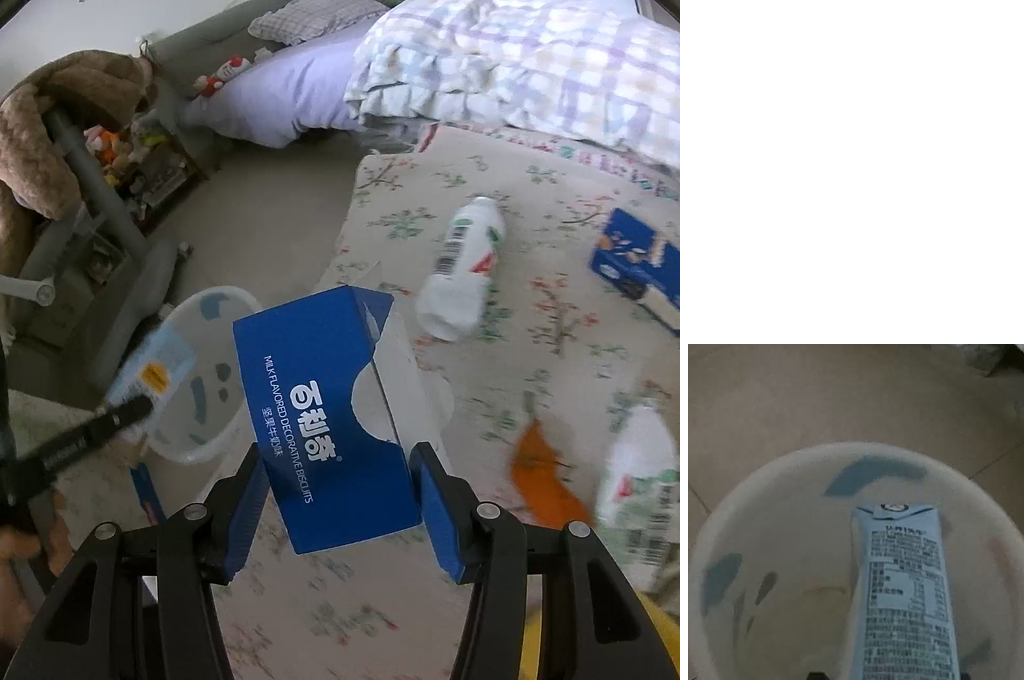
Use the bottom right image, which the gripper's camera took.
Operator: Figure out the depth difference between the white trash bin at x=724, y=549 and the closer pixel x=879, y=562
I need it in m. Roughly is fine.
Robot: 0.07
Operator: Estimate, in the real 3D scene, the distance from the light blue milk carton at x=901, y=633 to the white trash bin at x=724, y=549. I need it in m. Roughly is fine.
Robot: 0.12
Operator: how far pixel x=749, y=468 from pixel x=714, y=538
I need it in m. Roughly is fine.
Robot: 0.45
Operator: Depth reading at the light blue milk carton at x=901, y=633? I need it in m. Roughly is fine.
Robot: 0.10
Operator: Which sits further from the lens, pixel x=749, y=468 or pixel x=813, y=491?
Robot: pixel x=749, y=468
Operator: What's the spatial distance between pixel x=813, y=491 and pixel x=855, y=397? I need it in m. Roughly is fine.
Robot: 0.56
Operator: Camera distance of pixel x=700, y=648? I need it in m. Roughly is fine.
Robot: 0.15
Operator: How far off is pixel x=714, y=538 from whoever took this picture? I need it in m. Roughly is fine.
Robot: 0.18
